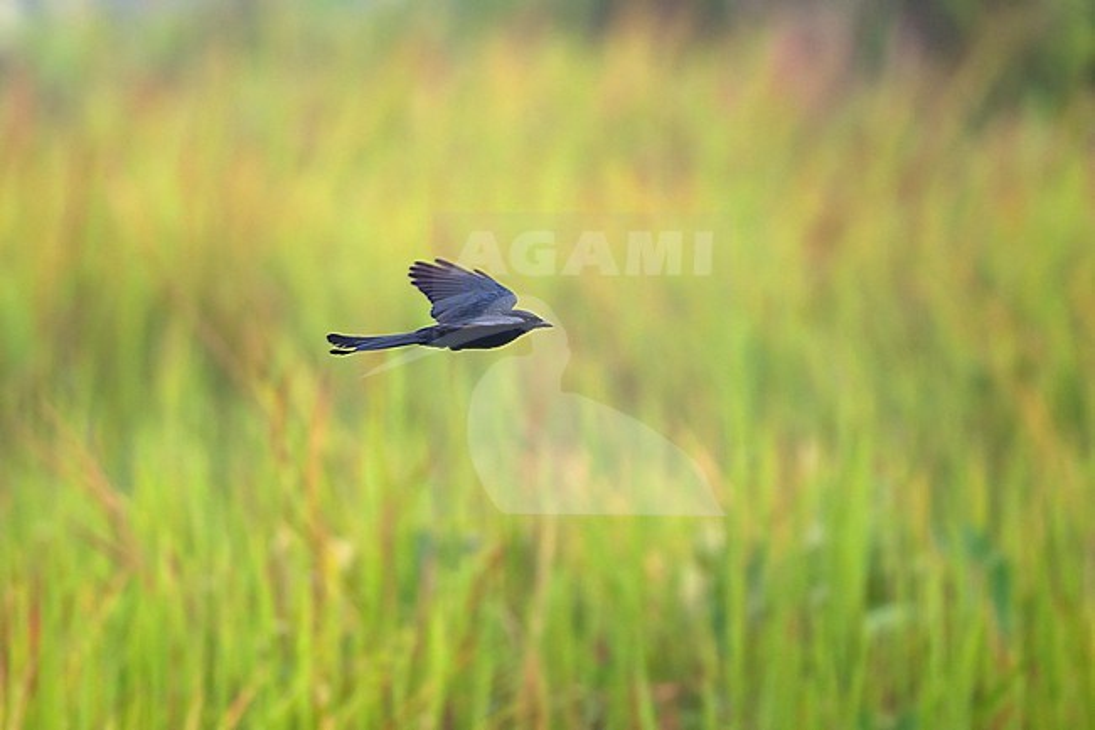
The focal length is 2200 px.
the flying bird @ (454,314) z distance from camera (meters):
2.775
